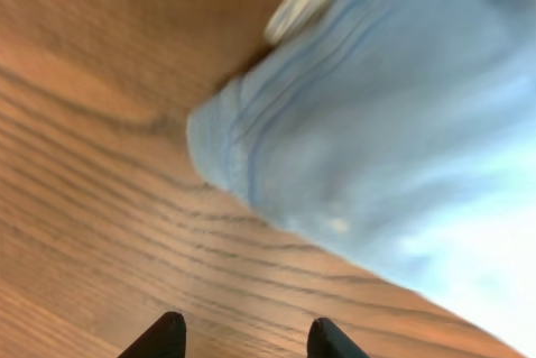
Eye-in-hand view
**Question:** How far ahead of the fingertips is the blue cloth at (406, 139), measured along the gripper's pointing direction? [millimeters] Digits only.
**Answer:** 45

**Question:** Would you say the blue cloth is left or right of the gripper?
**Answer:** right

